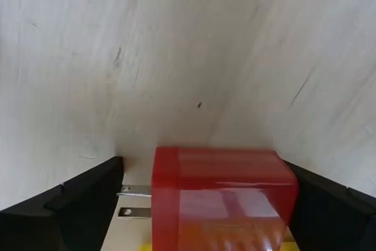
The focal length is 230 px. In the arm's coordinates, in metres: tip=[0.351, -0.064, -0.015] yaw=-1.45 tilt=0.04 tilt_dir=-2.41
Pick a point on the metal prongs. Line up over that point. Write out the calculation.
Metal prongs: at (138, 213)
Where the gripper would land: (195, 167)
Gap right in the image ≈ -0.028 m
Gap up in the image ≈ -0.022 m
Image right, in the arm's axes = (cos(yaw), sin(yaw)) = (cos(-1.45), sin(-1.45)) = (0.121, -0.993)
Image up, in the arm's axes = (-sin(yaw), cos(yaw)) = (0.993, 0.121)
Move = gap right × image right + gap up × image up = -0.028 × (0.121, -0.993) + (-0.022) × (0.993, 0.121) = (-0.025, 0.025) m
Goal = tip + move = (0.351, -0.064) + (-0.025, 0.025) = (0.326, -0.039) m
Length of the move = √((-0.025)² + 0.025²) = 0.035 m
Lined up already (within 0.02 m)? 0.035 ≥ 0.02, so no
